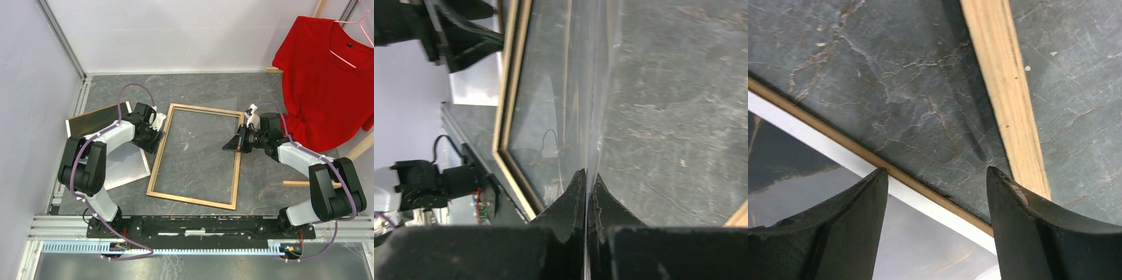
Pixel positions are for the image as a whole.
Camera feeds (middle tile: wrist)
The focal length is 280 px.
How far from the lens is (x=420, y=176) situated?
51.9cm

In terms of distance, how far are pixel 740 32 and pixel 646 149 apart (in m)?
0.103

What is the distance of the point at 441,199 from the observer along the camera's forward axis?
53.6cm

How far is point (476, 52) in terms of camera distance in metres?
0.356

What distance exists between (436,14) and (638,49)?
20.3 cm

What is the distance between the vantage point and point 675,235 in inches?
1.23

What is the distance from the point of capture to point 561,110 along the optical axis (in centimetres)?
31.2

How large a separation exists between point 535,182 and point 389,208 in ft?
0.907

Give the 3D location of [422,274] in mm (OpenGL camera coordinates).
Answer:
(-15, -15, -32)

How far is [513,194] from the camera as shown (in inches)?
18.40

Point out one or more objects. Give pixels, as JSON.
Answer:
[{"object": "clear sheet", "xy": [576, 86]}]

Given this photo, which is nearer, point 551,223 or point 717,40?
point 551,223

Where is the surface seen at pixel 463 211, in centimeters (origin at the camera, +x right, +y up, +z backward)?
(-26.0, -19.1, -76.9)

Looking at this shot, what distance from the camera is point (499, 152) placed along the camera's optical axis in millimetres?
460

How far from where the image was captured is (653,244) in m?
0.031

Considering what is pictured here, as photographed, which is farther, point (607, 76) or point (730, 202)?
point (607, 76)

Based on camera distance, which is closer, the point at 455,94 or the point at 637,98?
the point at 637,98

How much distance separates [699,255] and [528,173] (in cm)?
38.4
